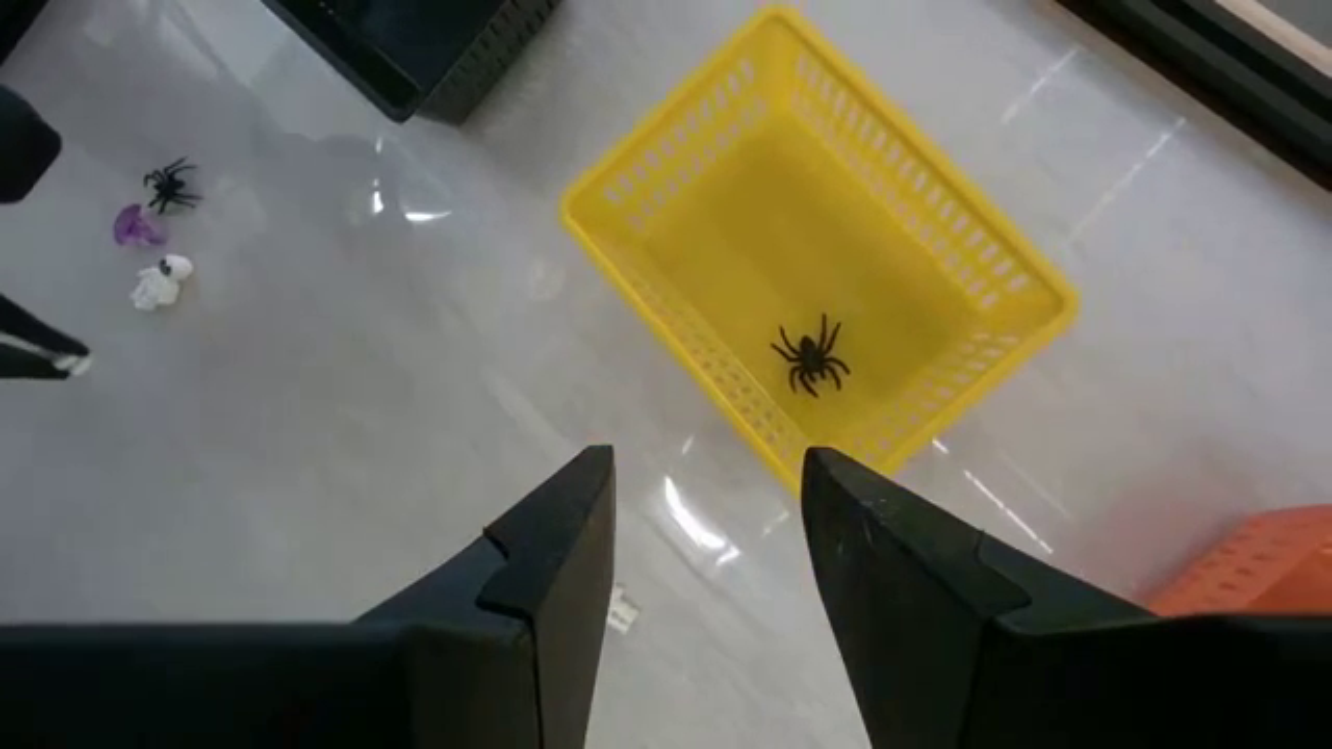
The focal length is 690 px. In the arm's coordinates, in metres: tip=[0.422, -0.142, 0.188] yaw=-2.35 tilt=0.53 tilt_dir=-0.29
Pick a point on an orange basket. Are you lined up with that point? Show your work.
Orange basket: at (1264, 573)
Spot straight below the gripper: (806, 460)
Gap right in the image ≈ 0.143 m
Gap up in the image ≈ -0.034 m
Image right, in the arm's axes = (cos(yaw), sin(yaw)) = (cos(-2.35), sin(-2.35)) = (-0.703, -0.711)
Image up, in the arm's axes = (-sin(yaw), cos(yaw)) = (0.711, -0.703)
Move = gap right * image right + gap up * image up = 0.143 * (-0.703, -0.711) + (-0.034) * (0.711, -0.703) = (-0.125, -0.078) m
New position = tip + move = (0.422, -0.142) + (-0.125, -0.078) = (0.297, -0.220) m
Length of the move = sqrt((-0.125)^2 + (-0.078)^2) = 0.147 m
Lined up (within 0.02 m)? 0.147 >= 0.02, so no
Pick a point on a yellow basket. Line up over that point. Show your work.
Yellow basket: at (775, 211)
Spot straight below the gripper: (806, 460)
Gap right in the image ≈ -0.010 m
Gap up in the image ≈ 0.105 m
Image right, in the arm's axes = (cos(yaw), sin(yaw)) = (cos(-2.35), sin(-2.35)) = (-0.703, -0.711)
Image up, in the arm's axes = (-sin(yaw), cos(yaw)) = (0.711, -0.703)
Move = gap right * image right + gap up * image up = -0.010 * (-0.703, -0.711) + 0.105 * (0.711, -0.703) = (0.082, -0.067) m
New position = tip + move = (0.422, -0.142) + (0.082, -0.067) = (0.504, -0.209) m
Length of the move = sqrt(0.082^2 + (-0.067)^2) = 0.106 m
Lined up before moving (within 0.02 m)? 0.106 >= 0.02, so no
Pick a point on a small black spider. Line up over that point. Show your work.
Small black spider: at (163, 179)
Spot straight below the gripper: (806, 460)
Gap right in the image ≈ -0.332 m
Gap up in the image ≈ 0.146 m
Image right, in the arm's axes = (cos(yaw), sin(yaw)) = (cos(-2.35), sin(-2.35)) = (-0.703, -0.711)
Image up, in the arm's axes = (-sin(yaw), cos(yaw)) = (0.711, -0.703)
Move = gap right * image right + gap up * image up = -0.332 * (-0.703, -0.711) + 0.146 * (0.711, -0.703) = (0.337, 0.133) m
New position = tip + move = (0.422, -0.142) + (0.337, 0.133) = (0.759, -0.009) m
Length of the move = sqrt(0.337^2 + 0.133^2) = 0.362 m
Lined up before moving (within 0.02 m)? 0.362 >= 0.02, so no
